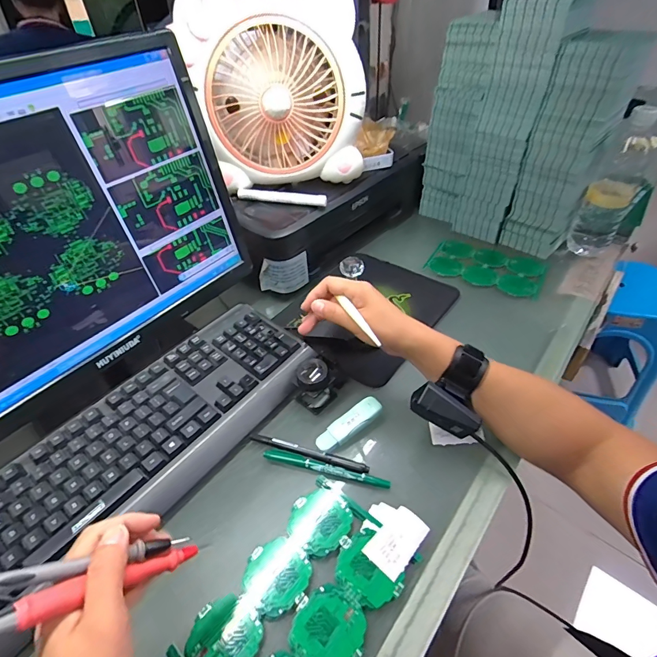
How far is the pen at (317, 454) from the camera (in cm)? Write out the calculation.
Edge pixels: (252, 435), (369, 470)
Physical span parallel to the image plane ≈ 13.4 cm
Span in pixels = √((369 - 252)² + (470 - 435)²) = 122 px
Focal length ≈ 390 px
Distance = focal length · physical span / span in pixels = 390 · 13.4 / 122 = 42.8 cm
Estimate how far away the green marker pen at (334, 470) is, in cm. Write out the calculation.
Edge pixels: (264, 452), (390, 487)
Physical span parallel to the image plane ≈ 14.0 cm
Span in pixels = √((390 - 264)² + (487 - 452)²) = 131 px
Distance = focal length · physical span / span in pixels = 390 · 14.0 / 131 = 41.7 cm
